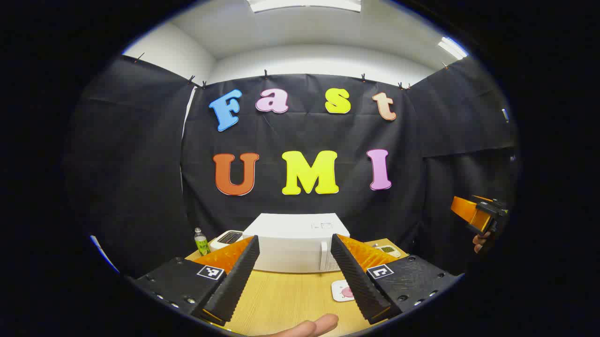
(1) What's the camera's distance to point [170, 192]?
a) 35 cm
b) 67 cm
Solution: b) 67 cm
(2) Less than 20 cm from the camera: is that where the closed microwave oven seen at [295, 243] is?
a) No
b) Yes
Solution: a) No
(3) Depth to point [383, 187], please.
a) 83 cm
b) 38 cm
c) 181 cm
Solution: a) 83 cm
